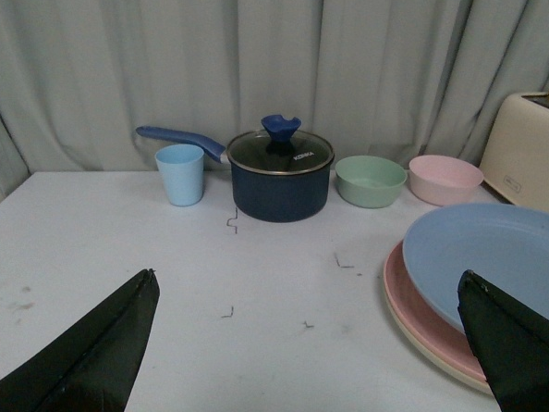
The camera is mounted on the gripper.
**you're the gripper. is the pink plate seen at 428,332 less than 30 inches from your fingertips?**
yes

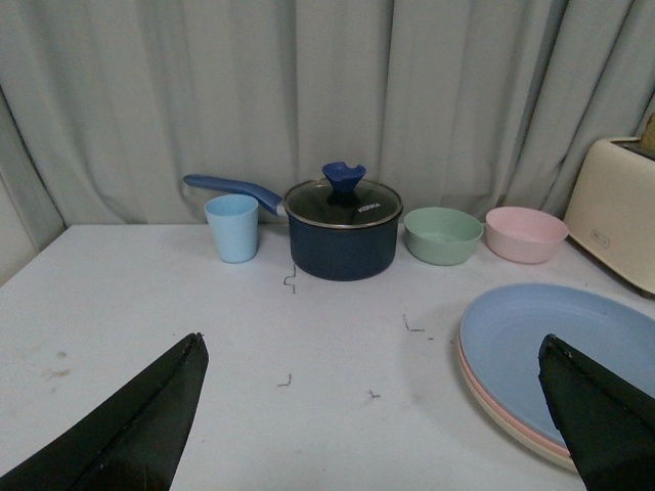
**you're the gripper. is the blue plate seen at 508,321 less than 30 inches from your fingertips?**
yes

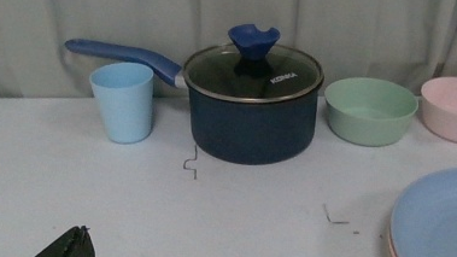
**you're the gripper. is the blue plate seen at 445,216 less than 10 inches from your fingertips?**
no

